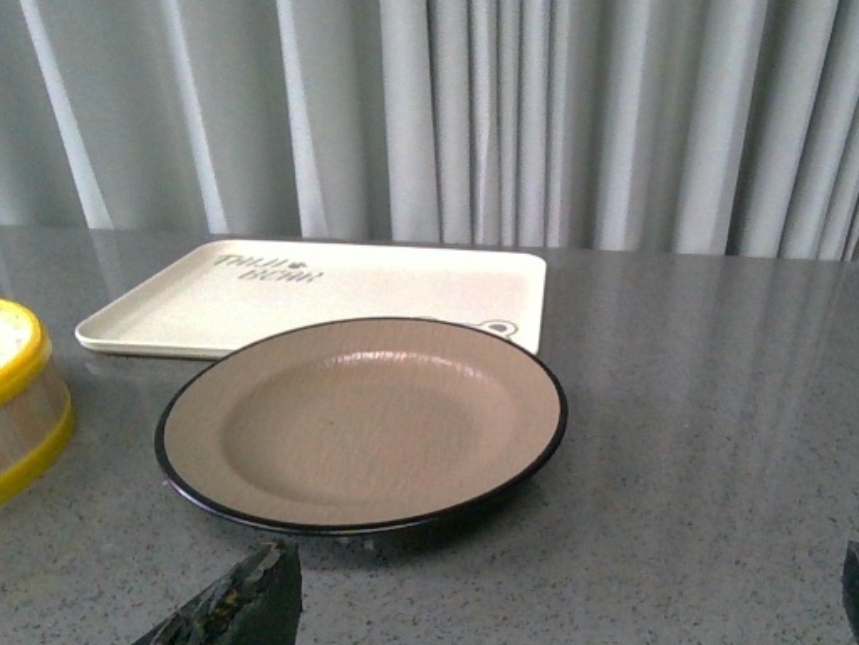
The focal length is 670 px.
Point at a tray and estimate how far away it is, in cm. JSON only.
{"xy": [232, 293], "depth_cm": 65.0}
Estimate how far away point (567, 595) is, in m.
0.320
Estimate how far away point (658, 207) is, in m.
0.791
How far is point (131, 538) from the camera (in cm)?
35.1
